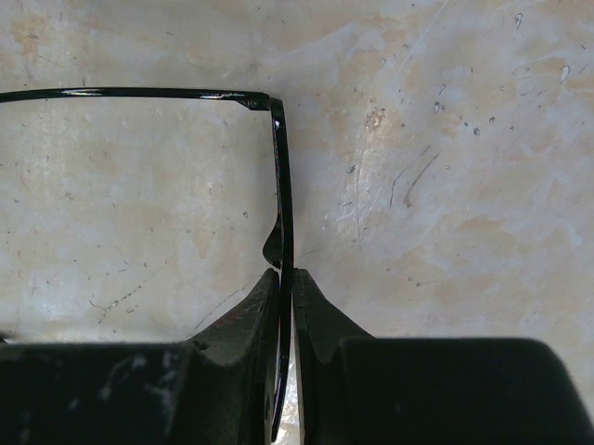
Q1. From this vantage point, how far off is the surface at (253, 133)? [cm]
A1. 14.9 cm

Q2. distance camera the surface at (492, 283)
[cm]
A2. 18.2 cm

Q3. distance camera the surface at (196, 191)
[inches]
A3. 6.2 in

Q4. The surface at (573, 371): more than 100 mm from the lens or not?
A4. Yes

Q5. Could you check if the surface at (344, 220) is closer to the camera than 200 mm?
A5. Yes

